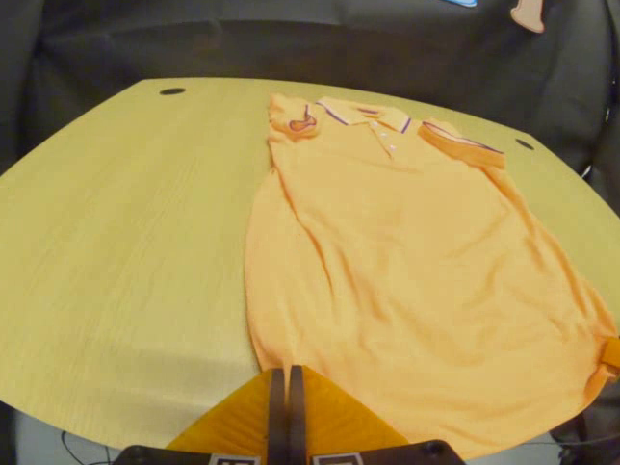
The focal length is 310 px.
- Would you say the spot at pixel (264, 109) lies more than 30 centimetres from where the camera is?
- yes
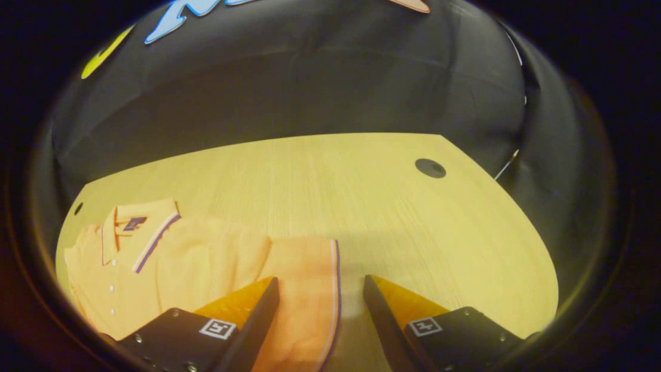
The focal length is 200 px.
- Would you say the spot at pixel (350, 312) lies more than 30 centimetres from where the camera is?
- no
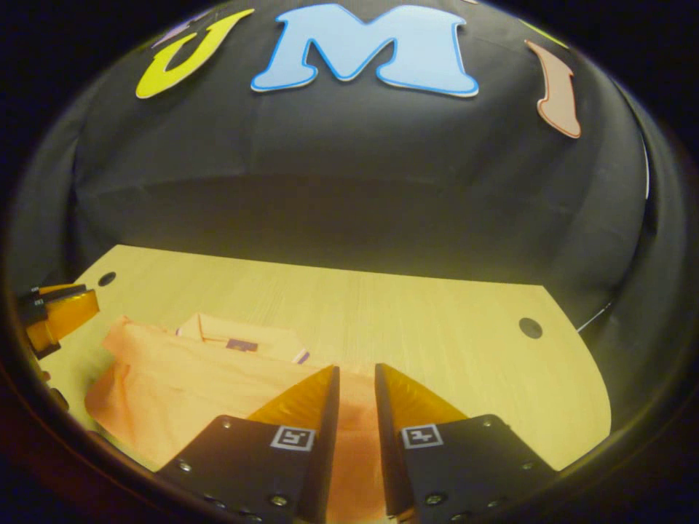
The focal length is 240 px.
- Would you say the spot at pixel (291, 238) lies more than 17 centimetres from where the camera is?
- yes
